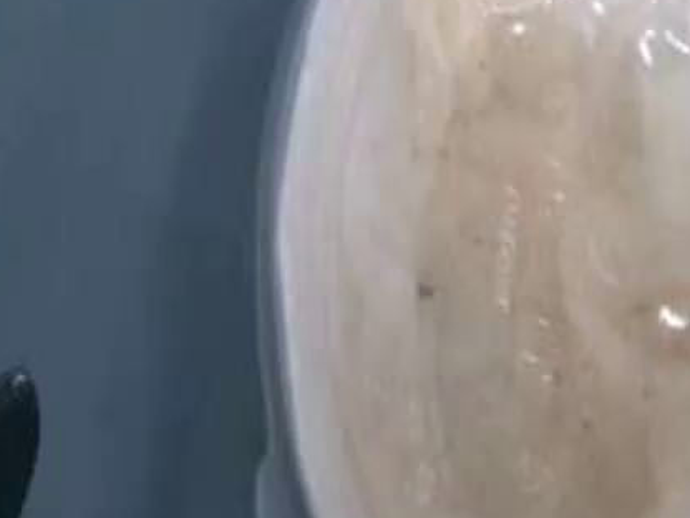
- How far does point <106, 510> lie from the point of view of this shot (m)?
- 0.21 m.
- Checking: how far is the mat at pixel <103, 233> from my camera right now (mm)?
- 239 mm.
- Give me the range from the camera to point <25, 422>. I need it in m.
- 0.11 m.
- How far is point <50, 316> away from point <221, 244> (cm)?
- 5 cm.
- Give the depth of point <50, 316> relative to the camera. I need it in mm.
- 224 mm.
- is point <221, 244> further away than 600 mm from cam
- No.
